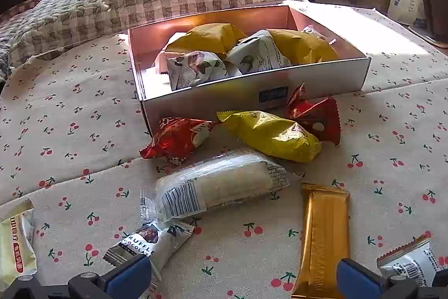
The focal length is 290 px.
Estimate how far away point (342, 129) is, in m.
0.271
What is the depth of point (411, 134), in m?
0.272
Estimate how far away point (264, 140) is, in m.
0.227
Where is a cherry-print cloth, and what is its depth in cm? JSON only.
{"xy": [65, 138], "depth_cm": 26.3}
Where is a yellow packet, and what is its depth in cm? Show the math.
Location: (277, 136)
Opposite edges: (262, 152), (274, 115)
Size in pixels = sqrt((274 - 262)**2 + (152 - 115)**2) = 39 px
Real size ~ 3.2 cm
Depth = focal length * real size / size in pixels = 290 * 3.2 / 39 = 23.8 cm
